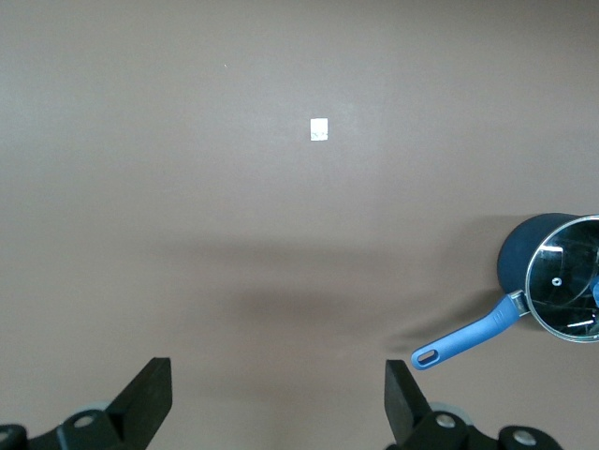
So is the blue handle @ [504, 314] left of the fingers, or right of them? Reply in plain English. For alignment with the blue handle @ [504, 314], the direction of travel is right.
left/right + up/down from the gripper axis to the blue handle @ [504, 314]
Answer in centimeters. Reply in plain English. The alignment correction needed for the blue handle @ [504, 314] in the tool frame is 27.5 centimetres to the right and 7.7 centimetres down.
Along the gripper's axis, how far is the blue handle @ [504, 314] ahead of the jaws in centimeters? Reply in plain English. Counting only the direction the gripper points, the blue handle @ [504, 314] is ahead of the jaw tips by 30.5 centimetres.
